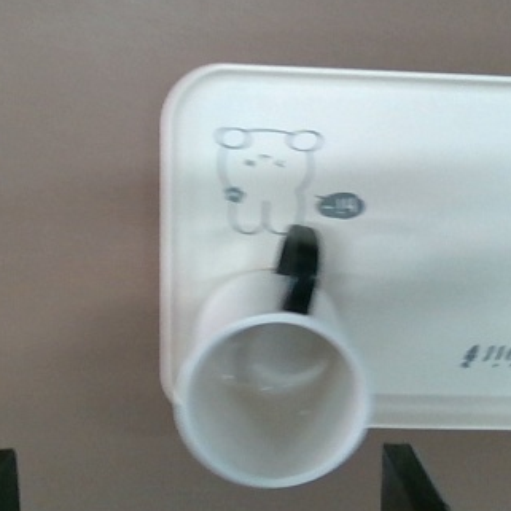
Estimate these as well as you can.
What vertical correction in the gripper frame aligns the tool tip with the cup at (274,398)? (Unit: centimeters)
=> 6.6 cm down.
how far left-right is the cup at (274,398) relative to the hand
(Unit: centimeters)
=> 3.0 cm right.
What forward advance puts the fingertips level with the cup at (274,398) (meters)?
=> 0.219 m.
